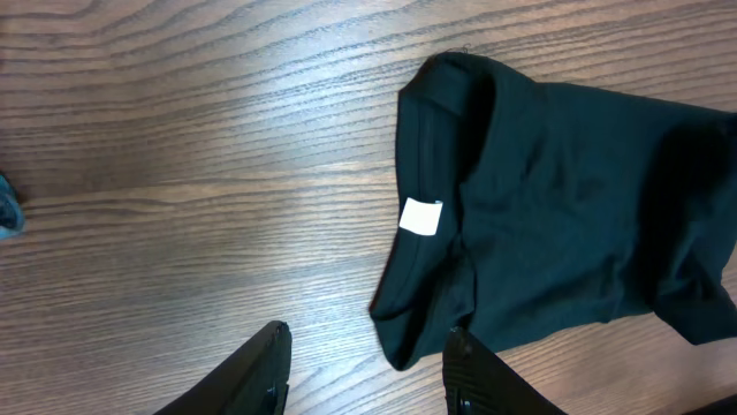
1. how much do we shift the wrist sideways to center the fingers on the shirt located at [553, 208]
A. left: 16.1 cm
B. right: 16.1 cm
B
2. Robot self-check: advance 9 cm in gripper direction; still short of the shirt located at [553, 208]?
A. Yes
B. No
A
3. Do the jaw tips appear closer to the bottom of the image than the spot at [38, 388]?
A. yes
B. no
B
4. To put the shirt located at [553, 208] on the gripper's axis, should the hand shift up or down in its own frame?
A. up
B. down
B
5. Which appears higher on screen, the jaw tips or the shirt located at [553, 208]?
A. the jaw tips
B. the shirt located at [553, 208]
B
